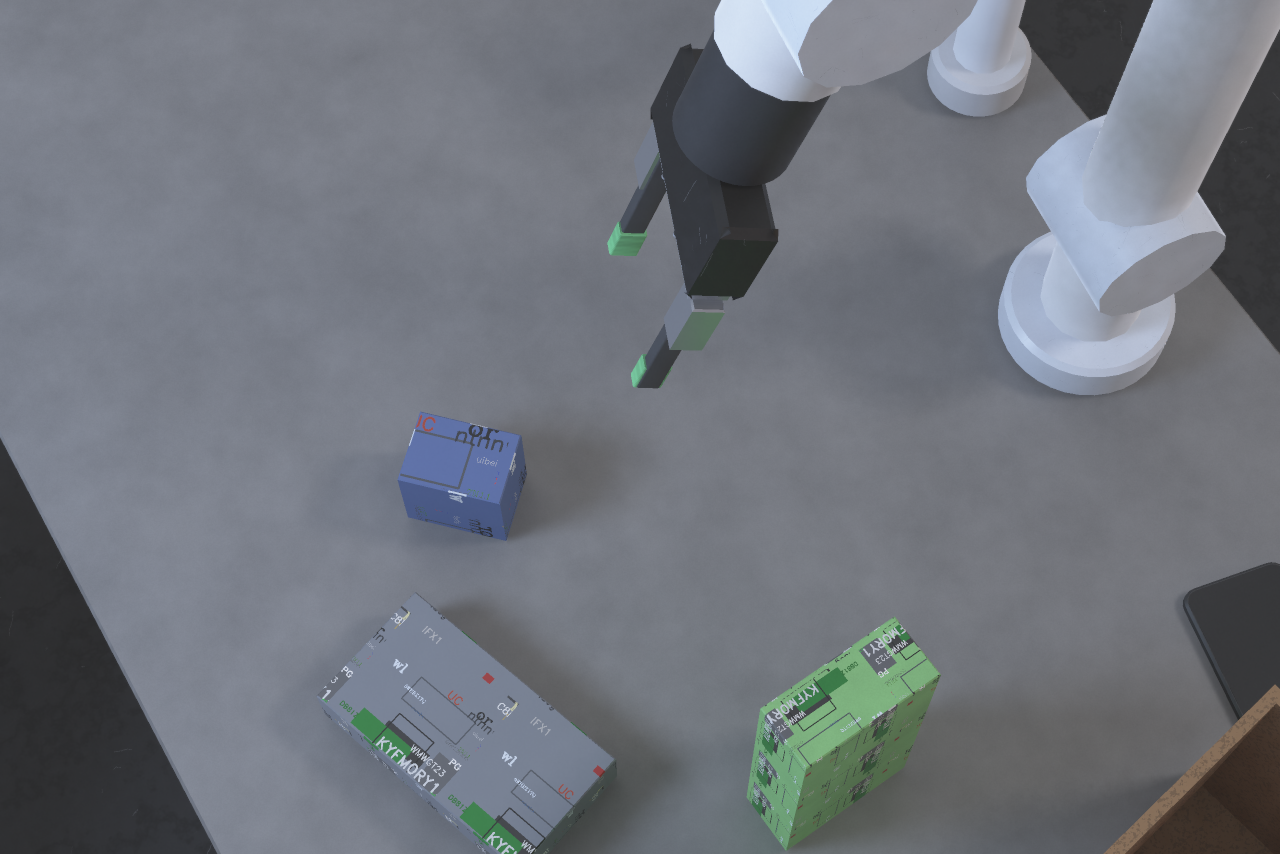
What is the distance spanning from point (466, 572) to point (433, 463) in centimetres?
8.0

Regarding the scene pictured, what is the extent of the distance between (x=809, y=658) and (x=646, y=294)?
274 mm

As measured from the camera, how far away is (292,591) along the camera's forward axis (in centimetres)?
132.9

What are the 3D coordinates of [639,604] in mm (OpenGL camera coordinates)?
(0, -111, -1324)

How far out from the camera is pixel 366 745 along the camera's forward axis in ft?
4.165

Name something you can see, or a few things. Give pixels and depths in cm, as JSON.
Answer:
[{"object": "box", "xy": [463, 476], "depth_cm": 129.3}]

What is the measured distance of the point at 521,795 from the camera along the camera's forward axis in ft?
4.053

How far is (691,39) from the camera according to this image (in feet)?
4.918

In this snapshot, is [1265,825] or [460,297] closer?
[1265,825]

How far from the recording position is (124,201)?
4.747ft

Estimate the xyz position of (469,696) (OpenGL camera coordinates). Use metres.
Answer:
(-0.101, -0.160, -1.260)

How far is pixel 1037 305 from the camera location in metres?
1.370

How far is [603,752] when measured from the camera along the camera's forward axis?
124.6 cm

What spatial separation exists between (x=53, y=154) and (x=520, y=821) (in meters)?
0.584

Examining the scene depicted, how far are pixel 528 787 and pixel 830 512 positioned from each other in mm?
267

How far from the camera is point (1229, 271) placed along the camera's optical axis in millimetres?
2169

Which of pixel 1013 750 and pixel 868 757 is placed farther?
pixel 1013 750

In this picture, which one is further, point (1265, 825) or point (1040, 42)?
point (1040, 42)
